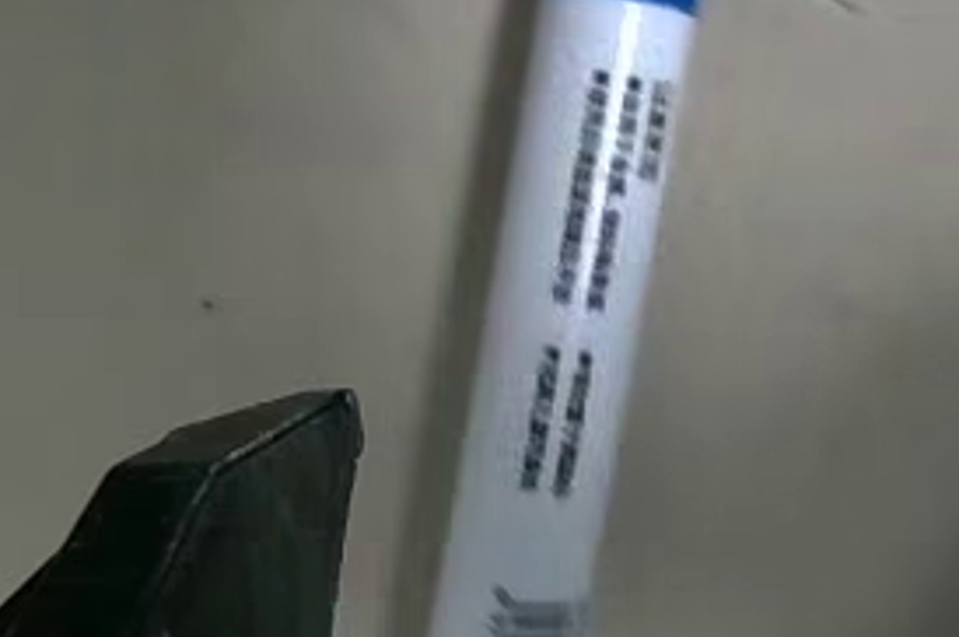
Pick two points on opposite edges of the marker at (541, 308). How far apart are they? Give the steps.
Actual size ≈ 1.2 cm
Endpoints: (491, 299), (635, 325)
Size in the image = √((635 − 491)² + (325 − 299)²) = 146 px
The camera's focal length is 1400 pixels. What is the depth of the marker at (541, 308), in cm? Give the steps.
Distance from the camera = focal length × actual size ÷ size in the image = 1400 × 1.2 ÷ 146 = 11.5 cm
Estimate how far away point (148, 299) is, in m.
0.133
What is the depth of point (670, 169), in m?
0.125
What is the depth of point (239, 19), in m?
0.128
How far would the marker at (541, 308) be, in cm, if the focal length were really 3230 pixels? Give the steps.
Distance from the camera = focal length × actual size ÷ size in the image = 3230 × 1.2 ÷ 146 = 26.5 cm
